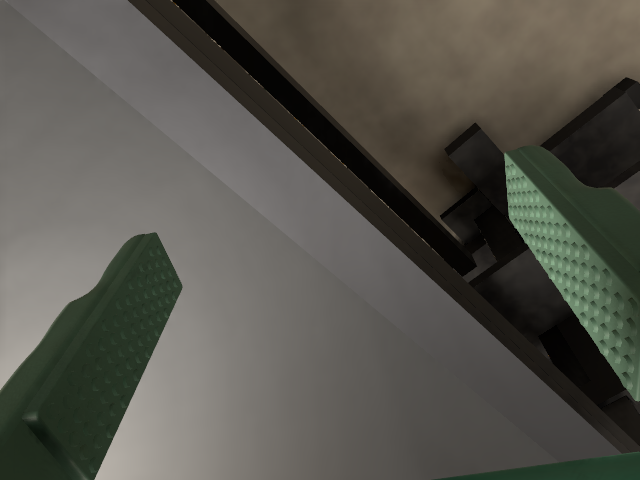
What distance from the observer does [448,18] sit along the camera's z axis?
1.047m

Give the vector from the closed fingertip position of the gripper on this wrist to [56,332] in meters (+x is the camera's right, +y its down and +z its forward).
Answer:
(-0.064, 0.026, -0.036)

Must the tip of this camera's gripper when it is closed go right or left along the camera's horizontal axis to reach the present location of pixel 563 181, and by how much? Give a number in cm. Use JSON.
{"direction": "right", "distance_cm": 5.3}

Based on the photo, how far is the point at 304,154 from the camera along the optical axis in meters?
0.334

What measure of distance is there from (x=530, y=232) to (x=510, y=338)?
1.122ft

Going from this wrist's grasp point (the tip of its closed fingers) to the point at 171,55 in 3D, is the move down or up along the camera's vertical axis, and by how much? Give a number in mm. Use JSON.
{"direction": "up", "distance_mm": 107}

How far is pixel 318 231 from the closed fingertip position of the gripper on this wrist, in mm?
203

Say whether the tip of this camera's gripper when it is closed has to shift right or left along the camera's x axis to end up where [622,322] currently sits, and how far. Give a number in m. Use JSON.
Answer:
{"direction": "right", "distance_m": 0.049}

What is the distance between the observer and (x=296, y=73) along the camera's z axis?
43.80 inches

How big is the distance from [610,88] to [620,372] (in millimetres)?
1257

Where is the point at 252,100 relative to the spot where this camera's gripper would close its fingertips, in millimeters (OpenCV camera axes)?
(-49, -90, 180)

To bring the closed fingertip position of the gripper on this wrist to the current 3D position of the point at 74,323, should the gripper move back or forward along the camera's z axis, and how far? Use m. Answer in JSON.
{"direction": "back", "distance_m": 0.035}

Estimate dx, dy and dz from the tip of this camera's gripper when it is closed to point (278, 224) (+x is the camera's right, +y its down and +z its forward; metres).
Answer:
(-0.033, -0.007, 0.200)

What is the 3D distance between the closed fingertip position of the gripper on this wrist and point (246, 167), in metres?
0.192

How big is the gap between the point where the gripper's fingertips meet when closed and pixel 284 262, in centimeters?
25.0

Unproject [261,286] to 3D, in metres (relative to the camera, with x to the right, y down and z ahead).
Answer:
(-0.049, 0.039, 0.405)

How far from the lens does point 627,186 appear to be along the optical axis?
0.721 m

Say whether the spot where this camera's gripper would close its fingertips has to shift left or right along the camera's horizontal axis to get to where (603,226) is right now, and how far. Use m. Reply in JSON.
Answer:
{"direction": "right", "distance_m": 0.051}

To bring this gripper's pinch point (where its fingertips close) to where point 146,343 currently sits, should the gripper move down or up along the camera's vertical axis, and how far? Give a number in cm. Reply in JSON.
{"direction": "down", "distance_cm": 3.2}

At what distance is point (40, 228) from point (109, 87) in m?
0.149
